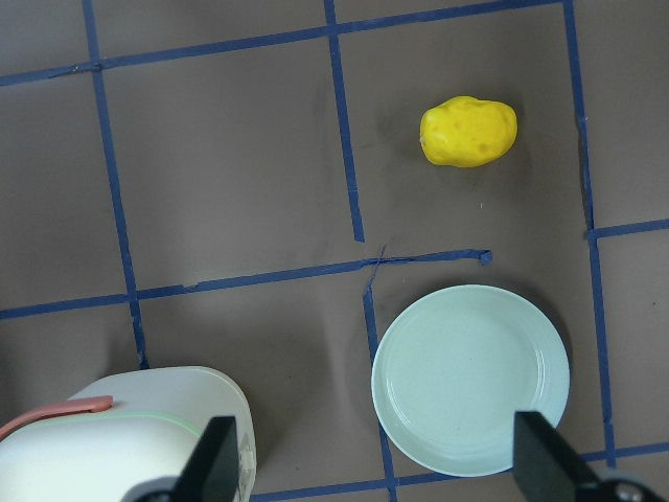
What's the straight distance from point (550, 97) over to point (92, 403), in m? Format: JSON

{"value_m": 0.497}

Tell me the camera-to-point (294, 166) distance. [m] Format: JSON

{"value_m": 0.494}

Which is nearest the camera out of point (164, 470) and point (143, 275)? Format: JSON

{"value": "point (164, 470)"}

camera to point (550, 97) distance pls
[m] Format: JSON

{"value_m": 0.484}

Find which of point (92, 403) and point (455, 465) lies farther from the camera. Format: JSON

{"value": "point (455, 465)"}

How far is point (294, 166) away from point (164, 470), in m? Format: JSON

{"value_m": 0.295}

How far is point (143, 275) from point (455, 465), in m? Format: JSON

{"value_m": 0.380}

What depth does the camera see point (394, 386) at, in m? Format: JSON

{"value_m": 0.501}

